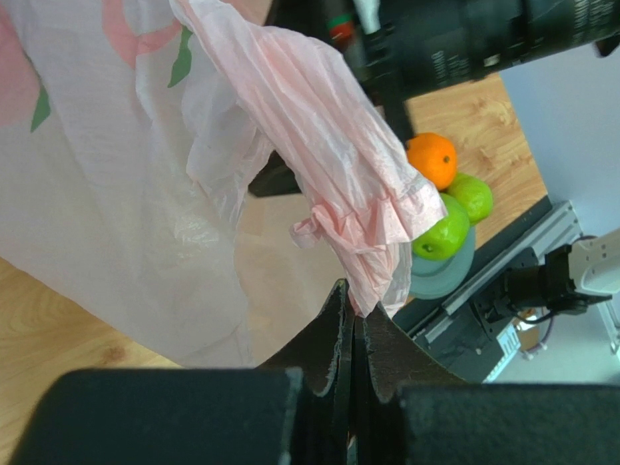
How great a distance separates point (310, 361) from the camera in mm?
81

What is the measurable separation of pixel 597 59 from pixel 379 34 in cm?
71.5

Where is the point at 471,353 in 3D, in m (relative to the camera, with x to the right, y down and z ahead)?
(0.219, 0.164, 0.564)

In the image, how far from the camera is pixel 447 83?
19.0cm

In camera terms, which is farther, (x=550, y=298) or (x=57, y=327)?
(x=550, y=298)

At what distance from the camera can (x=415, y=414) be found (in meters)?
0.032

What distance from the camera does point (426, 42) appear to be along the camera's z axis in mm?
175

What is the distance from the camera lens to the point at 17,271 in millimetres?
334

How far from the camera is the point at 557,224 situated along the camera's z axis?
2.526ft

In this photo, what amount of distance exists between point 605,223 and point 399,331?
876 mm

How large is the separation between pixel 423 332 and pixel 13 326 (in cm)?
41.1

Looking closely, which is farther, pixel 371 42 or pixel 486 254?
pixel 486 254

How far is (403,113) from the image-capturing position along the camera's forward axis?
196 mm

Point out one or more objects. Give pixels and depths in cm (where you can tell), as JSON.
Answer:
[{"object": "black arm casing", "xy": [484, 37], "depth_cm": 17.2}, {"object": "plastic bag", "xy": [104, 172]}]

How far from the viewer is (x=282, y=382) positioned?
0.035m

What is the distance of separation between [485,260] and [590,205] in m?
0.322

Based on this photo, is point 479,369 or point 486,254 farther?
point 486,254

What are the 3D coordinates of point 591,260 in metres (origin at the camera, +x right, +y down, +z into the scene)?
(0.334, 0.033, 0.478)
